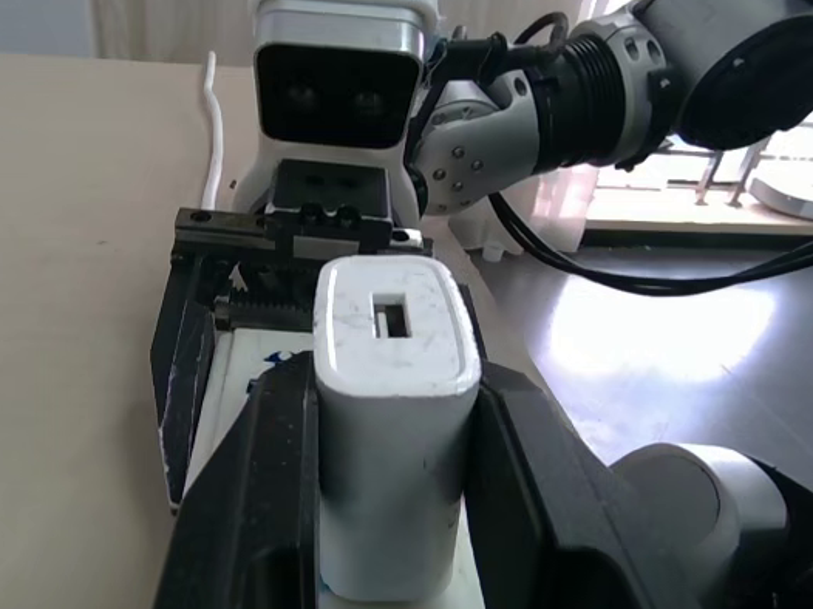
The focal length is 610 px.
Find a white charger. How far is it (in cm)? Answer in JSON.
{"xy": [394, 418], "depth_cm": 8.1}
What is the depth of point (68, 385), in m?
0.207
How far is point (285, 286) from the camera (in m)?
0.191
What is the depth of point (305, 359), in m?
0.094
